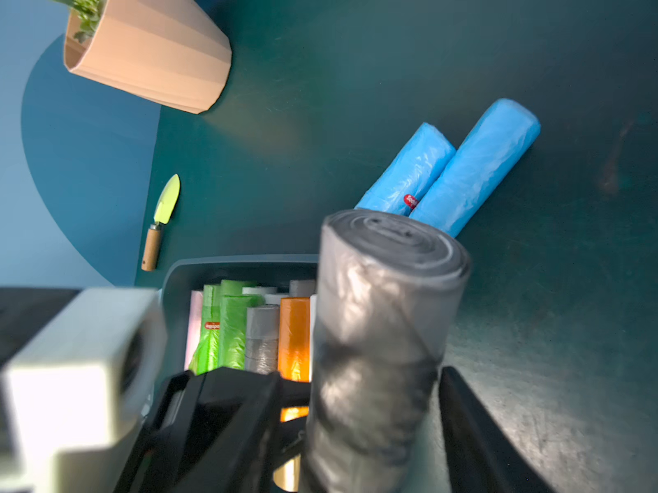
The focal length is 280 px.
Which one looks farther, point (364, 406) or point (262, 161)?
point (262, 161)

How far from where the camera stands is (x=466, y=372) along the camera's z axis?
0.805 feet

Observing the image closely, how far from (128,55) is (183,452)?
501 millimetres

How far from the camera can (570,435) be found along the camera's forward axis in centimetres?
20.1

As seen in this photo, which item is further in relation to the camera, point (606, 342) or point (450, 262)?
point (606, 342)

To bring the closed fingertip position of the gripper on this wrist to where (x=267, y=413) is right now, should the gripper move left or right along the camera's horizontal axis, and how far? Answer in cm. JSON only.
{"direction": "left", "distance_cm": 2.9}

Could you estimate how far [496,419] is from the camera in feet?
0.75

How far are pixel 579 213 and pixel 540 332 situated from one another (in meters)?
0.09

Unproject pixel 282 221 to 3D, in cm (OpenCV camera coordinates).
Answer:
(-6.4, -3.5, 39.8)

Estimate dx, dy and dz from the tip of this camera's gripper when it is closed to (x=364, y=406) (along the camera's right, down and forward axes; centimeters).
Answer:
(0.0, 0.1, -0.5)

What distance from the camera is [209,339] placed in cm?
39.2

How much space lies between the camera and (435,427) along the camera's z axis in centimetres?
25.8

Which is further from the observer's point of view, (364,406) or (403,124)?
(403,124)

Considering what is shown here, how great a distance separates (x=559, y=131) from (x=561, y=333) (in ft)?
0.51

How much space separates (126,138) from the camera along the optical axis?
0.64m

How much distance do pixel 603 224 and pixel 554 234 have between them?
0.03 m

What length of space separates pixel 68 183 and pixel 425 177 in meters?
0.70

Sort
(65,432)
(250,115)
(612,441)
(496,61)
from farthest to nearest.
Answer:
(250,115) → (496,61) → (612,441) → (65,432)

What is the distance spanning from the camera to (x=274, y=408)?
91 mm

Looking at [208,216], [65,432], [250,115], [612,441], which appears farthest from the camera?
[208,216]

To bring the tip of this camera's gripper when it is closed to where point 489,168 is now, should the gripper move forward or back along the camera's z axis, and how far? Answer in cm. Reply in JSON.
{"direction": "forward", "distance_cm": 12.1}

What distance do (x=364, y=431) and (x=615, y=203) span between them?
9.65 inches

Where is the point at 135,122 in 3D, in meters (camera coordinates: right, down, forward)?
(-0.435, -0.263, 0.647)

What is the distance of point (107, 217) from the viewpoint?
0.63m

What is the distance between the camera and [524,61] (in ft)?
0.78

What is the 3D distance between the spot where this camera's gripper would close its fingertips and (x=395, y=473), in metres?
0.04

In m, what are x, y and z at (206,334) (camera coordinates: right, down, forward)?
(-0.165, 0.111, 0.395)
